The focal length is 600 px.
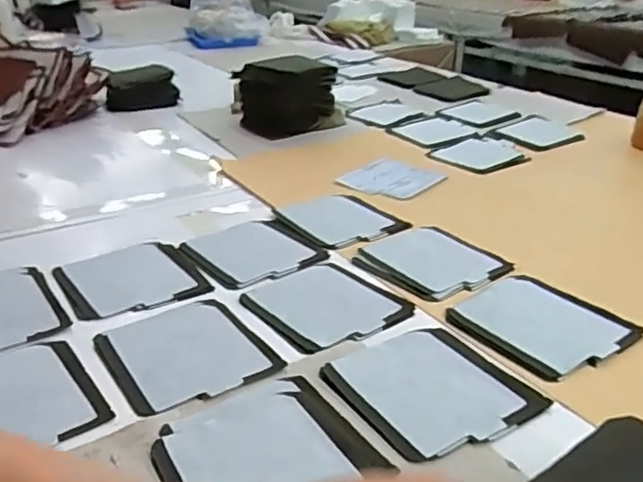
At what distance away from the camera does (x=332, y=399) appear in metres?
0.493

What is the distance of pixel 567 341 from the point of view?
1.820 ft

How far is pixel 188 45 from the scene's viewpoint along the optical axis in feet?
6.142

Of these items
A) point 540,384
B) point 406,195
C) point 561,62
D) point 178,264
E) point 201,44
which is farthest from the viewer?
point 561,62

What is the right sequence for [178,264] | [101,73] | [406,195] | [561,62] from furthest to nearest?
[561,62] → [101,73] → [406,195] → [178,264]

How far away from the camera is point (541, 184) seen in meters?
0.958

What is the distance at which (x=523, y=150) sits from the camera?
1018 mm

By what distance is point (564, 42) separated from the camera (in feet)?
7.166

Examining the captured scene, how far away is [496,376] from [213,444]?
0.802 ft

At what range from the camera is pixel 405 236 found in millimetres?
751

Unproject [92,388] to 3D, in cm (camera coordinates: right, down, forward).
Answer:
(-19.1, 12.3, 49.6)

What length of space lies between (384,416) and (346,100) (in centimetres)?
91.4

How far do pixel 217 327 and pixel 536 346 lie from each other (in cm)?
29.9

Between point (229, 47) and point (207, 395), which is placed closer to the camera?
point (207, 395)

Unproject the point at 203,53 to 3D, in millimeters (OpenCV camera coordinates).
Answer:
(-342, -543, 1742)

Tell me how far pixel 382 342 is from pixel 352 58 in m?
1.258

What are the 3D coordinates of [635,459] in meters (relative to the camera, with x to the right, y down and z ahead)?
(0.193, 0.134, 0.367)

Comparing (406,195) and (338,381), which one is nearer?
(338,381)

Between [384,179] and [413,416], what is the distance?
0.527 metres

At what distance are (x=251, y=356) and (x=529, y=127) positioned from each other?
0.796 m

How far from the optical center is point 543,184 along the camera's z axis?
3.150ft

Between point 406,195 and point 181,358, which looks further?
point 406,195

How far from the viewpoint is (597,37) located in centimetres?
206.2
